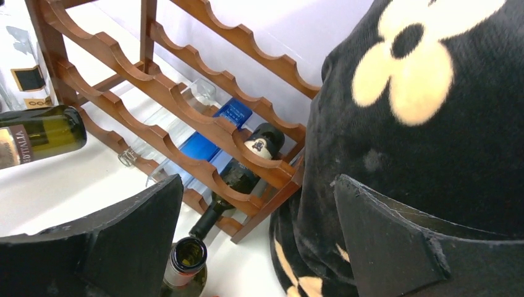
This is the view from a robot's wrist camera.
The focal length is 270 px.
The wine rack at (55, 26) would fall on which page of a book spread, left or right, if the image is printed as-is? left
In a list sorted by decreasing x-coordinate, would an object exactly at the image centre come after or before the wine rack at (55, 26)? before
